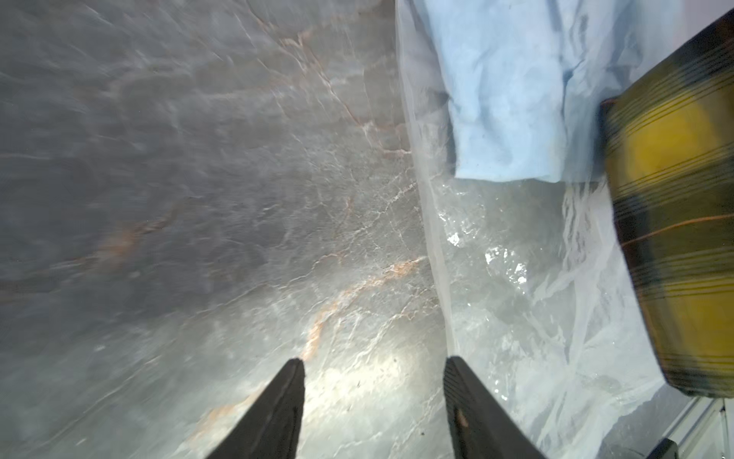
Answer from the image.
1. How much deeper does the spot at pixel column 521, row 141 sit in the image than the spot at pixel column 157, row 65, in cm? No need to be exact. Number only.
5
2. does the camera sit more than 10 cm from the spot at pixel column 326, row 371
Yes.
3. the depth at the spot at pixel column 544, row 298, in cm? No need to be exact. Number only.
26
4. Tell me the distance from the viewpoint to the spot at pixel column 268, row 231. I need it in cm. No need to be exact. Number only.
16
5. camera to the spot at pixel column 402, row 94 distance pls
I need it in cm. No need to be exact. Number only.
20
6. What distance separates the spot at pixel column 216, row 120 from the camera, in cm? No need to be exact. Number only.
15
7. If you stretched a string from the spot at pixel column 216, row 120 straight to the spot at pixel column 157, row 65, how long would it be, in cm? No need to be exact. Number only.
4
